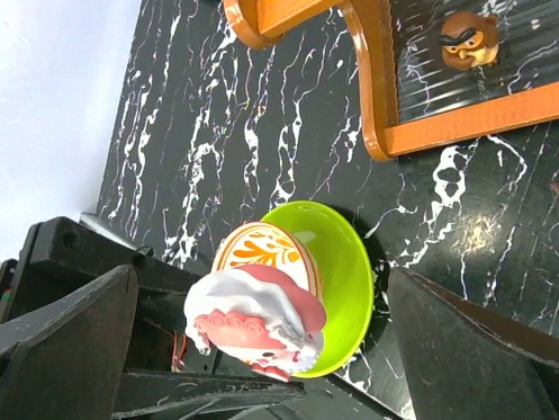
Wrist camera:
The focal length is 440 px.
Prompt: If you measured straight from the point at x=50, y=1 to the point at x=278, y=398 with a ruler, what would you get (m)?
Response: About 0.64 meters

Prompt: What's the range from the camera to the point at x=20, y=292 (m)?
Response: About 0.17 meters

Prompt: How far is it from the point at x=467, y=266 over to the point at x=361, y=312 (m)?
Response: About 0.09 meters

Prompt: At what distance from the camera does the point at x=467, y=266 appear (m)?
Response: About 0.31 meters

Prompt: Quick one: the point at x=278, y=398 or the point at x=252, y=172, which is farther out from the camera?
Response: The point at x=252, y=172

